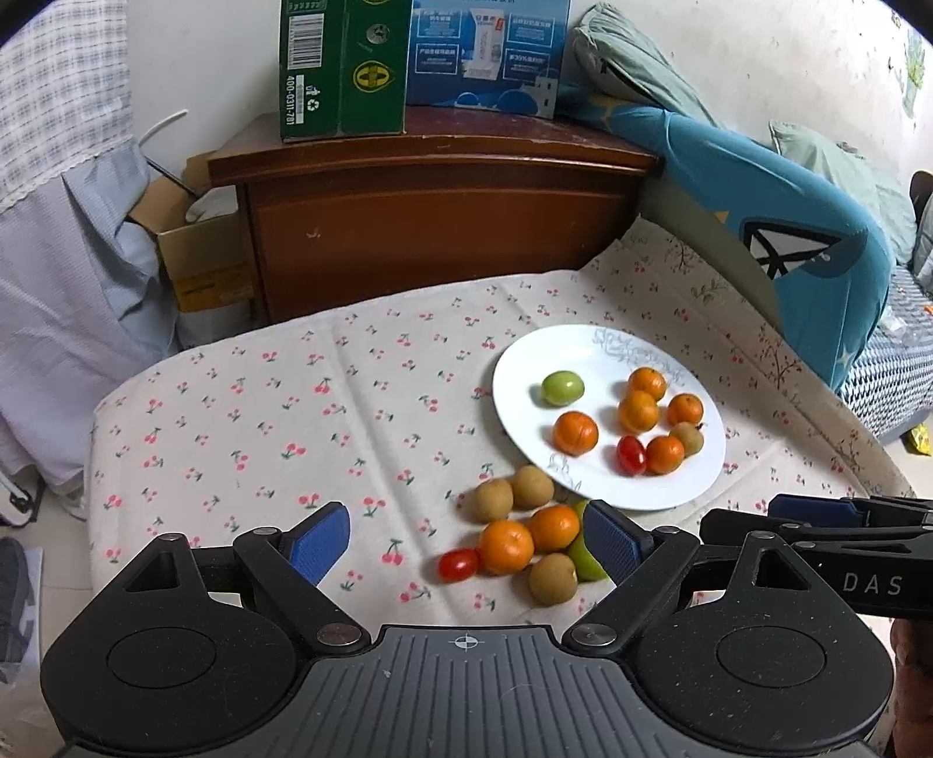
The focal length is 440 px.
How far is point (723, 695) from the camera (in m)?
0.041
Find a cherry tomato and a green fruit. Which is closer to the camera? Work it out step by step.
Cherry tomato: at (632, 455), depth: about 29.6 cm
Green fruit: at (563, 387), depth: about 33.2 cm
Depths: 29.6 < 33.2
Closer to the camera: cherry tomato
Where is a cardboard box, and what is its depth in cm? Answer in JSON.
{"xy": [197, 256], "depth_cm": 47.1}
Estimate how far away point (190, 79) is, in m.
0.485
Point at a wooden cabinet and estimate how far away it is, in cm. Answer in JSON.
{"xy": [431, 221], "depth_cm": 42.9}
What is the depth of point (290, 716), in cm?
4.1
